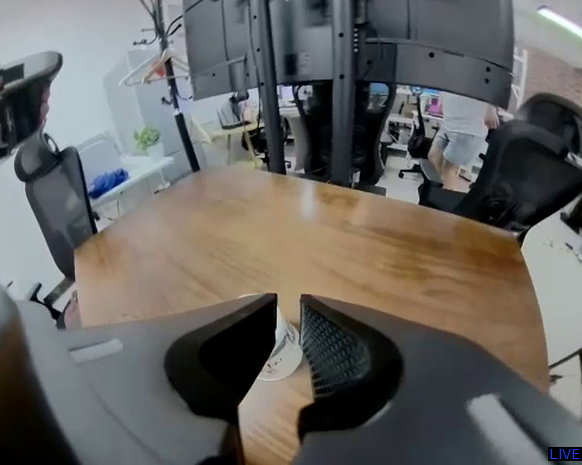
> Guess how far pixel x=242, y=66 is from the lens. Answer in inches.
17.4
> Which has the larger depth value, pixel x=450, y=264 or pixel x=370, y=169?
pixel x=370, y=169
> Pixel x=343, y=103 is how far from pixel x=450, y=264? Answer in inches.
14.7
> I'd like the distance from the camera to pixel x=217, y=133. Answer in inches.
59.7
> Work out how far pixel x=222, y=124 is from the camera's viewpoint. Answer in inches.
62.8
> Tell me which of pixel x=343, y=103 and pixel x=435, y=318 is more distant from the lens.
pixel x=343, y=103
